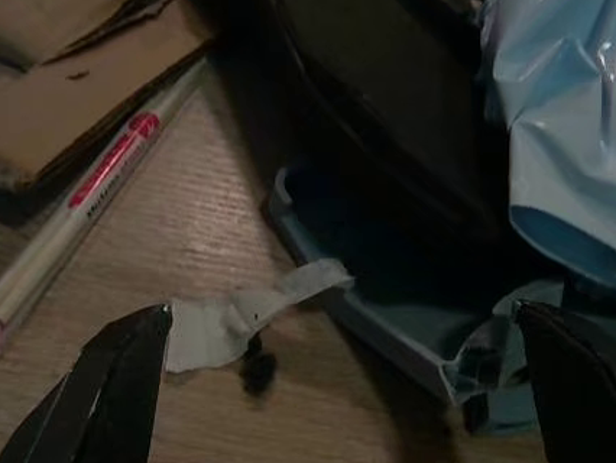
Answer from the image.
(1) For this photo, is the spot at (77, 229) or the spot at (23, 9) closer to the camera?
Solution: the spot at (77, 229)
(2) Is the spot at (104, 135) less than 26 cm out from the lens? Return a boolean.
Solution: true
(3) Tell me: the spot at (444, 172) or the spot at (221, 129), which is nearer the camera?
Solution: the spot at (444, 172)
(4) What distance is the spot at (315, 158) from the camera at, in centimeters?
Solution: 16.0 cm
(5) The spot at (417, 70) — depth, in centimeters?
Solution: 17.5 cm
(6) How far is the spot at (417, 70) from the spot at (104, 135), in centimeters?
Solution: 9.5 cm
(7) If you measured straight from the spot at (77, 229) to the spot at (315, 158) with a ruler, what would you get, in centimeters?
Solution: 6.6 cm
